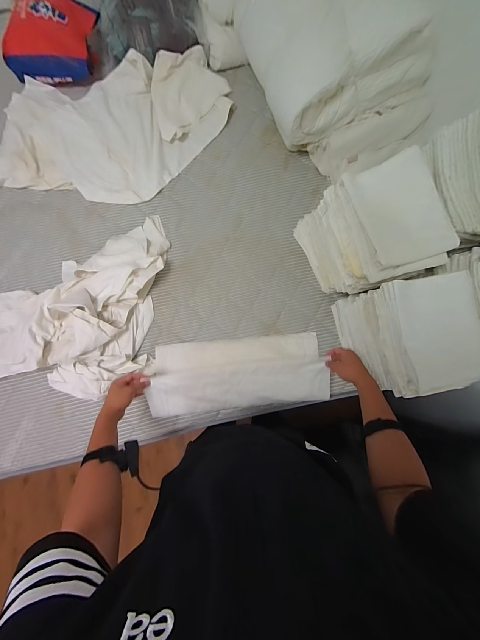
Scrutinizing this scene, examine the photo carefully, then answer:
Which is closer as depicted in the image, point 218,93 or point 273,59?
point 273,59

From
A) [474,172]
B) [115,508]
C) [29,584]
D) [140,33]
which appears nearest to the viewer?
[29,584]

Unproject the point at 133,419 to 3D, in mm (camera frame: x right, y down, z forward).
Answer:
(-330, 309, 797)

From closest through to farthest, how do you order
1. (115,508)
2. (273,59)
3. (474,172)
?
1. (115,508)
2. (474,172)
3. (273,59)

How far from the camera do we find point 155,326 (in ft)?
2.846

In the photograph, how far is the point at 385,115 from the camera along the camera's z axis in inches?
32.95

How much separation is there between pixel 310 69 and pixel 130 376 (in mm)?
962

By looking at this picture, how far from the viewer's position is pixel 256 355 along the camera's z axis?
863mm

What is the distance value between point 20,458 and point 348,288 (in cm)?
109.7

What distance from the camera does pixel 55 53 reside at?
0.931 m

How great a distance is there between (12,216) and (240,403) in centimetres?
104.7

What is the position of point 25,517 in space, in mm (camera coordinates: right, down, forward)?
(-1093, 1005, 1305)

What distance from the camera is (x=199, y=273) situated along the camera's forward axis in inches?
36.66

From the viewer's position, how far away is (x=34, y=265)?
2.938ft

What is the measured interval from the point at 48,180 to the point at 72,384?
2.541ft

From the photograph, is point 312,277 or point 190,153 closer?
point 312,277

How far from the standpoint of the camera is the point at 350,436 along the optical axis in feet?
1.893

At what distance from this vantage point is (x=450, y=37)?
0.709 metres

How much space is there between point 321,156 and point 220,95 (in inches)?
18.86

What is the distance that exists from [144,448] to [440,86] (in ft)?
6.105

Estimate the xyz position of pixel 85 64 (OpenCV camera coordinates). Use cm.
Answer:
(-58.4, -96.2, 96.8)

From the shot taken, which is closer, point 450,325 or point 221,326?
point 450,325

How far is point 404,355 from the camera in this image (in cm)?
60.5
